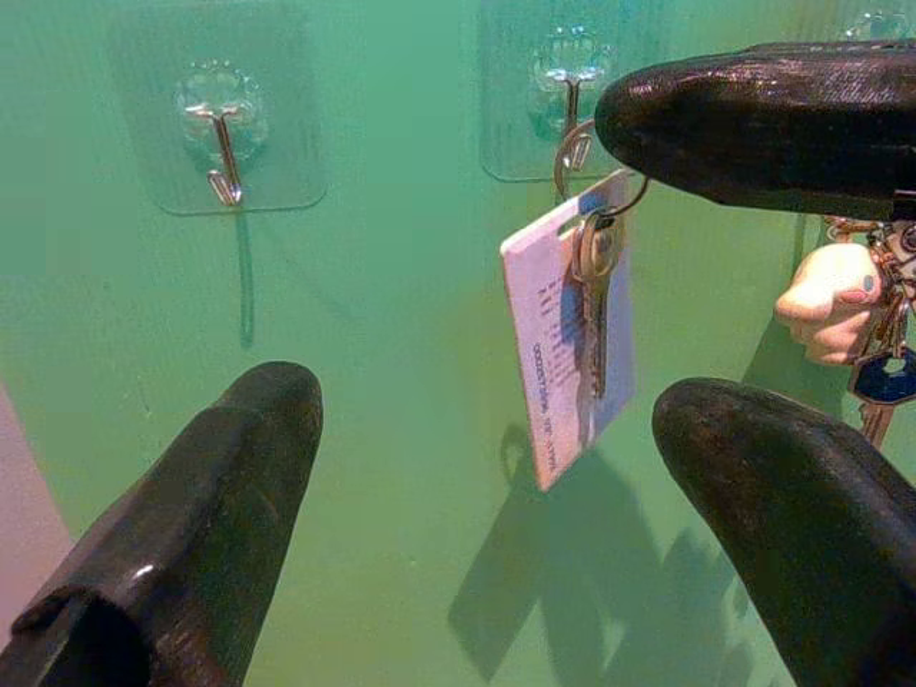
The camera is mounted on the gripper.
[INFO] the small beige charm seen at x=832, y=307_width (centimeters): 2.6
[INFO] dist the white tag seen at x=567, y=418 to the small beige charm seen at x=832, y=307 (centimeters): 9.0
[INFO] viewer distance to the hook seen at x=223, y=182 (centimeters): 17.6
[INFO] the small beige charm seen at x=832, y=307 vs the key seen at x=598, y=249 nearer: key
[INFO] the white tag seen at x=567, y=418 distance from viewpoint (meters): 0.165
